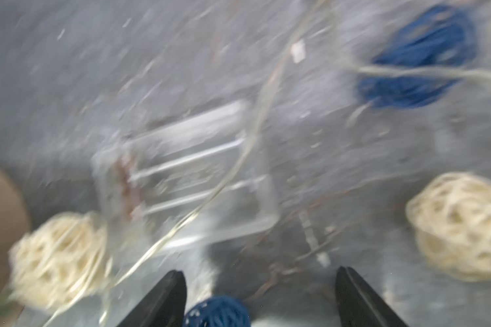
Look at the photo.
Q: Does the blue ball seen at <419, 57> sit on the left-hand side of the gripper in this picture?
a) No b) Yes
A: a
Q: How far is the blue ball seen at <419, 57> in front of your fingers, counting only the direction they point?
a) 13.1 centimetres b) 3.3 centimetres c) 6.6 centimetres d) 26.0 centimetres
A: b
